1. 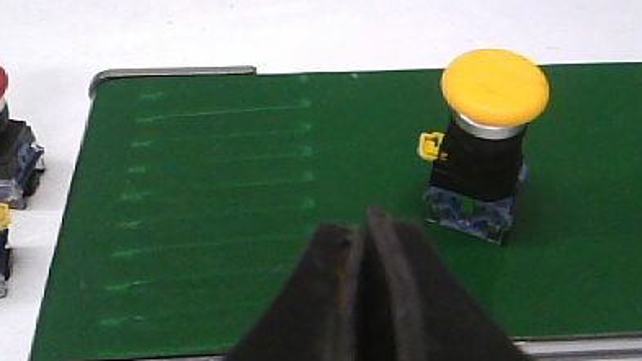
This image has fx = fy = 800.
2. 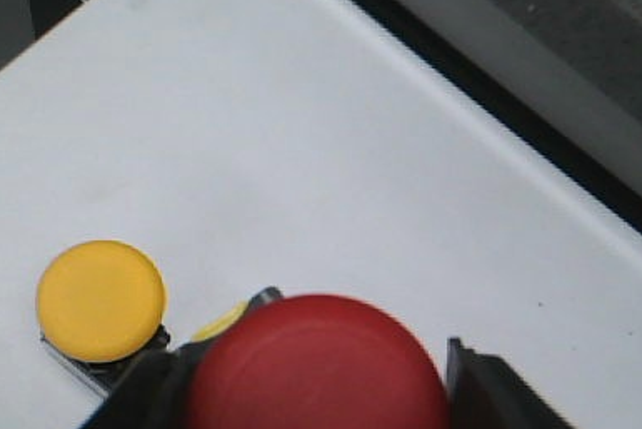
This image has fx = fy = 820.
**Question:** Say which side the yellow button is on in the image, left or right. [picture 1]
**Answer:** right

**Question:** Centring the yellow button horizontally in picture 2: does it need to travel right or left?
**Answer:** right

